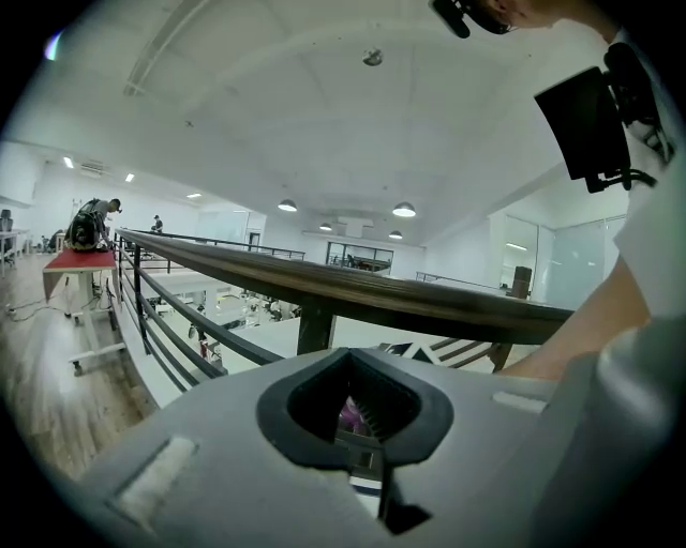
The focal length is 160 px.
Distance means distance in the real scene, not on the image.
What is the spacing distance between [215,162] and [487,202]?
18.494 ft

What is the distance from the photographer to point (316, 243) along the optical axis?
8462mm

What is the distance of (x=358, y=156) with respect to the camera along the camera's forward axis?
3.42 metres

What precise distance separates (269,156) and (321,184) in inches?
73.18

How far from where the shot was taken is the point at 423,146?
263.2 cm

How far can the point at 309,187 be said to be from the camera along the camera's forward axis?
530.9 cm

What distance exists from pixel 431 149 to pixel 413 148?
1.253 feet

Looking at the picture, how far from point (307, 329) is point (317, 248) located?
837.6 cm

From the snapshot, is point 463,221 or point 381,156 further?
point 381,156

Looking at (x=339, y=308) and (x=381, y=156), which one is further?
(x=381, y=156)

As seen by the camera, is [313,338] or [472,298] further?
[313,338]

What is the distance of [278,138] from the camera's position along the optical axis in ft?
9.76

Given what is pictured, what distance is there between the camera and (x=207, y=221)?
6203 millimetres

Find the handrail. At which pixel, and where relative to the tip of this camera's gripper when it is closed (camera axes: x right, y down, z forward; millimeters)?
[364, 291], offset (23, -21, 135)

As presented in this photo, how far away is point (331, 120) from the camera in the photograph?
7.920 feet

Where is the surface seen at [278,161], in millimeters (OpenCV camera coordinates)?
(-1864, -3079, 3854)

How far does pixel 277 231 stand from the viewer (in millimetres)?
6420

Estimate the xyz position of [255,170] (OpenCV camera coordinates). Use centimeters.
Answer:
(-265.0, -298.2, 402.6)
